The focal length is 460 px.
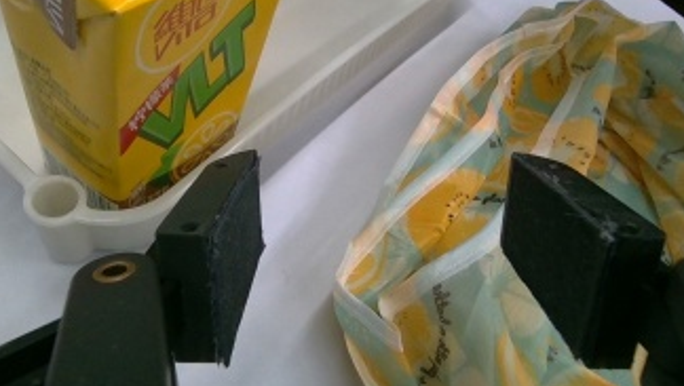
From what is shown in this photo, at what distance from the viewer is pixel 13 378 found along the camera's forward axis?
0.062m

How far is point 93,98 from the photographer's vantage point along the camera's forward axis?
11.4 cm

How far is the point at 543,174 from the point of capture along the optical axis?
0.299 ft

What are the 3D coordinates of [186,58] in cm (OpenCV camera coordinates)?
(-4.4, -3.8, 12.8)

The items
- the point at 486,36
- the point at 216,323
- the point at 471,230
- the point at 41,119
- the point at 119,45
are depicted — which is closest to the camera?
the point at 216,323

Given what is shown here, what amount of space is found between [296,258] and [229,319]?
0.384ft

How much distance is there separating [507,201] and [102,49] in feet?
0.318

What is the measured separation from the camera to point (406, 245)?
0.167m

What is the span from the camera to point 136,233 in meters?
0.152

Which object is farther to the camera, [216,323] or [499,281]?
[499,281]

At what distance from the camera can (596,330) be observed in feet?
0.248

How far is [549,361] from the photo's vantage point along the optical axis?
159 millimetres

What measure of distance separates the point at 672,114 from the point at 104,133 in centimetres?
31.2

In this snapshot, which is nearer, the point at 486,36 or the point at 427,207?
the point at 427,207

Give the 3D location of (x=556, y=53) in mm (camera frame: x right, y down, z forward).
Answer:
(116, -76, 247)

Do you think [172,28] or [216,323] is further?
[172,28]

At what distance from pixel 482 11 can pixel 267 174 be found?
23.3cm

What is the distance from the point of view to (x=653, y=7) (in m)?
0.453

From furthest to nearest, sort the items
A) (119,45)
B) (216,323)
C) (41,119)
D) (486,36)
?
1. (486,36)
2. (41,119)
3. (119,45)
4. (216,323)

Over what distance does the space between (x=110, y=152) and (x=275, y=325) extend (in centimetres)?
9.0

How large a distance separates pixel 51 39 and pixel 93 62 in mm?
14

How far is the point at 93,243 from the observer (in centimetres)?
15.6

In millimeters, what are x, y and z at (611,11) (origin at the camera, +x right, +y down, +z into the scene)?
(144, -97, 242)
